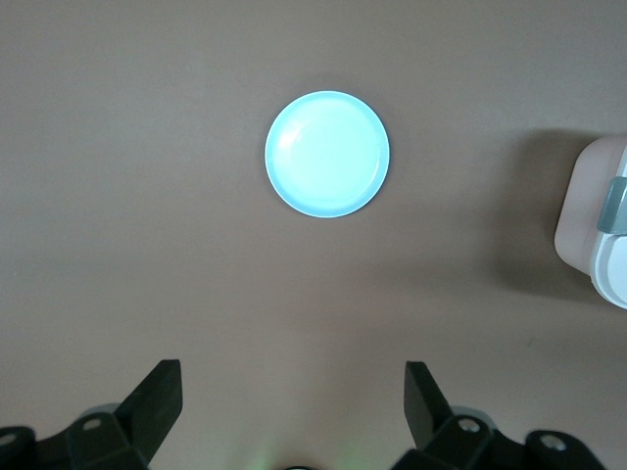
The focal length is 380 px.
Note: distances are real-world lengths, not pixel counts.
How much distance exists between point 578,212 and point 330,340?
1.352 feet

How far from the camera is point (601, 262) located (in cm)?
44.3

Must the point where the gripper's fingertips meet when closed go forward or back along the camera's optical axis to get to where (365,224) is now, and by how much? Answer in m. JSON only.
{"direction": "forward", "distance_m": 0.435}

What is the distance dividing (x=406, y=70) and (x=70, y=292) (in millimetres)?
657

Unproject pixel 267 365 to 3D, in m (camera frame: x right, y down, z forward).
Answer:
(-0.084, 0.219, 0.656)

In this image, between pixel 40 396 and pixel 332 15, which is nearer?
pixel 332 15

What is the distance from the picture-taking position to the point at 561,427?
65.0 centimetres

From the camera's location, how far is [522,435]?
0.657m

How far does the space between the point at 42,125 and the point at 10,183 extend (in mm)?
113

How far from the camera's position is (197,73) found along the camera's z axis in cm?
56.7

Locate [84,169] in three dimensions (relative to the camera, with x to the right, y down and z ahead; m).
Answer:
(-0.372, -0.111, 0.604)

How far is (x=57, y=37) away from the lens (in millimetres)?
567

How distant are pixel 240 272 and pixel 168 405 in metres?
0.491

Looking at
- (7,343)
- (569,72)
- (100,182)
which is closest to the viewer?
(569,72)

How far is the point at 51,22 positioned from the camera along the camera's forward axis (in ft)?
1.846

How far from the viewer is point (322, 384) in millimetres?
657

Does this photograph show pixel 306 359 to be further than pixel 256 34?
Yes

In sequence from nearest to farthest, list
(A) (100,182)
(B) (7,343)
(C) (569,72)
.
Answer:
(C) (569,72) < (A) (100,182) < (B) (7,343)

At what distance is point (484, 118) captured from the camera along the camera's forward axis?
1.833ft

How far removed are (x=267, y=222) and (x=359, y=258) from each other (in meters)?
0.157

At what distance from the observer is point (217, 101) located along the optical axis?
574 mm

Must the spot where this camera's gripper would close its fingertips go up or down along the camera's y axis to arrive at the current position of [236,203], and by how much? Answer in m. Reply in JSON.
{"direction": "up", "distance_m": 0.119}

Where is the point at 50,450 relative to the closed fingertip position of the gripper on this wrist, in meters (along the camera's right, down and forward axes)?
(-0.061, -0.005, -0.063)

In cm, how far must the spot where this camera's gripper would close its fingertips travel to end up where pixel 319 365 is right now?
51.1

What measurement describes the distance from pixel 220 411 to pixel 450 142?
59.9cm

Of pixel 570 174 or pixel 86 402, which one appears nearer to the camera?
pixel 570 174

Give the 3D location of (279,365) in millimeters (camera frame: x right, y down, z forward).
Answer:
(-64, 219, 655)
